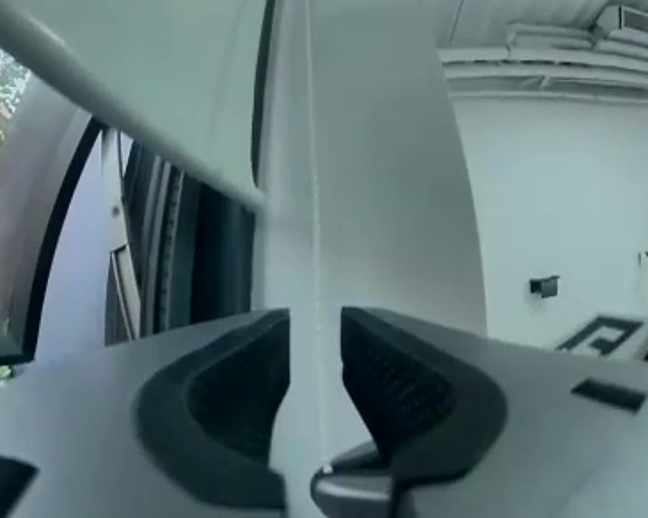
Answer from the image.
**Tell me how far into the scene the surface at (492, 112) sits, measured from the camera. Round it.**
Approximately 69 in.

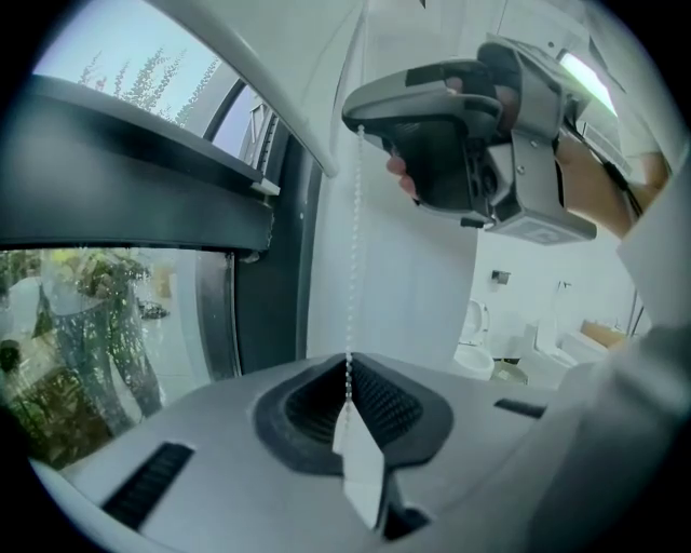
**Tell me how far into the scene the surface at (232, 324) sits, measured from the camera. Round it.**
Approximately 10 in.

